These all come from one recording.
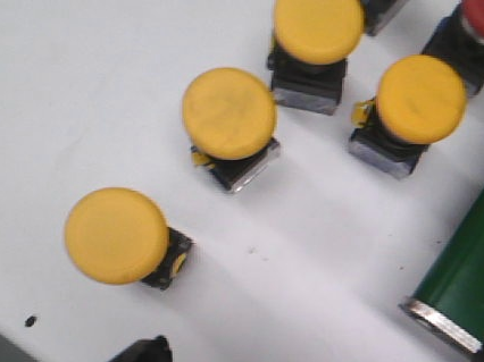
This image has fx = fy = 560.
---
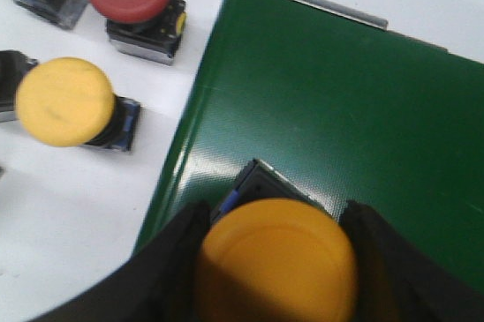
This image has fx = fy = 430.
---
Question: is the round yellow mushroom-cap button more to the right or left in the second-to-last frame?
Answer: left

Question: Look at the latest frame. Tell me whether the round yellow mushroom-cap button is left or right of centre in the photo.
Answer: left

